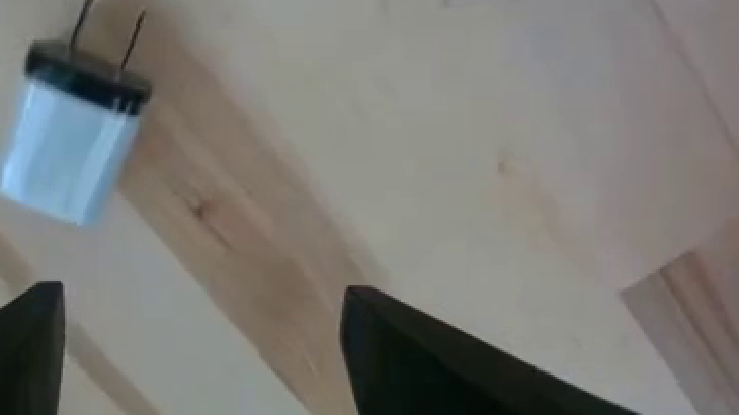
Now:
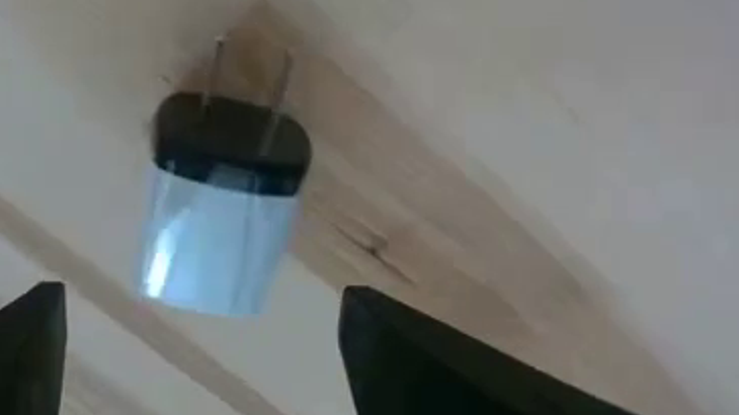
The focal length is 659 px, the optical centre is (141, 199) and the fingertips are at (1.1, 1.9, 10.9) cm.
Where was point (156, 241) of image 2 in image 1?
[17, 140]
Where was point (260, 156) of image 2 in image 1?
[113, 81]
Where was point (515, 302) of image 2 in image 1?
[313, 279]
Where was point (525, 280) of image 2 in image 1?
[320, 257]
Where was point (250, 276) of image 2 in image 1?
[87, 183]
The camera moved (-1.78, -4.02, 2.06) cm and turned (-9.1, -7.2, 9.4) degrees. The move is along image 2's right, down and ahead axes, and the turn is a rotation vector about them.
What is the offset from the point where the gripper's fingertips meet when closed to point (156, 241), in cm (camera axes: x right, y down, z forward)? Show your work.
In image 1: (17, 140)
Lens distortion: small
Corrected for the turn = (17, 140) rotated by (9.1, 7.2, -9.4) degrees = (82, 49)
Parallax in y = 49 - 241 = -192 px
Pixels from centre = 49 - 199 = -150 px
Depth = (focal length · move down - pixels from centre · move ahead) / parallax = (659 · (-4.02) - (-150) · 2.06) / (-192) = (-2649.18 - (-309)) / (-192) = -2340.18 / (-192) = 12.2 cm
Right of the camera = (x - centre x) · depth / focal length = (156 - 141) · 12.2 / 659 = 0.3 cm
Down from the camera = (y - centre y) · depth / focal length = (241 - 199) · 12.2 / 659 = 0.8 cm
From the fingertips = (right, down, depth) - fingertips = (0.3, 0.8, 12.2) - (1.1, 1.9, 10.9) = (-0.8, -1.1, 1.3) cm
Between the fingers? no
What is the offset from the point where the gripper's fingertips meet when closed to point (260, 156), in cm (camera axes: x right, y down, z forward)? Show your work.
In image 1: (113, 81)
Lens distortion: small
Corrected for the turn = (113, 81) rotated by (9.1, 7.2, -9.4) degrees = (168, -31)
Parallax in y = -31 - 156 = -187 px
Pixels from centre = -31 - 199 = -230 px
Depth = (focal length · move down - pixels from centre · move ahead) / parallax = (659 · (-4.02) - (-230) · 2.06) / (-187) = (-2649.18 - (-473.8)) / (-187) = -2175.38 / (-187) = 11.6 cm
Right of the camera = (x - centre x) · depth / focal length = (260 - 141) · 11.6 / 659 = 2.1 cm
Down from the camera = (y - centre y) · depth / focal length = (156 - 199) · 11.6 / 659 = -0.8 cm
From the fingertips = (right, down, depth) - fingertips = (2.1, -0.8, 11.6) - (1.1, 1.9, 10.9) = (1.0, -2.7, 0.7) cm
Between the fingers? no
